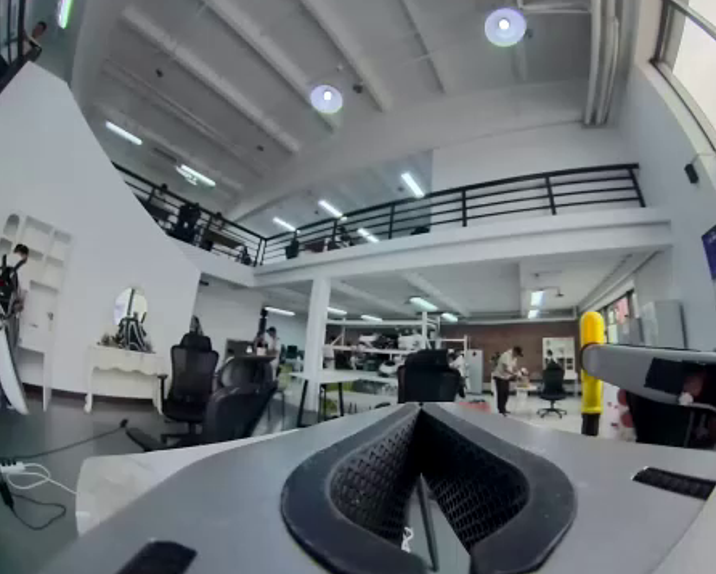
How far from the camera would you say the spot at pixel (x=541, y=200) is?
(A) 1.9 ft
(B) 4.1 ft
(C) 8.8 ft
=> C
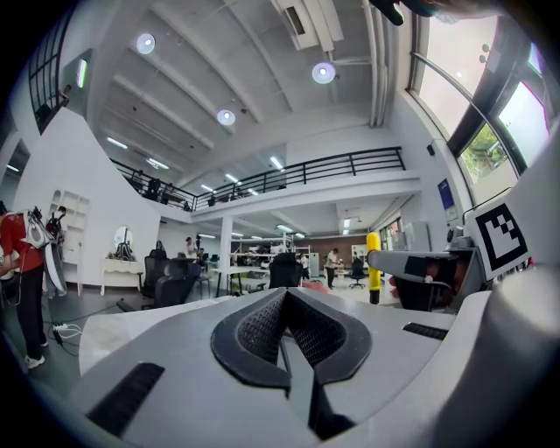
How far from the camera would you say the spot at pixel (x=363, y=139) is?
(A) 6.9 ft
(B) 10.5 ft
=> B
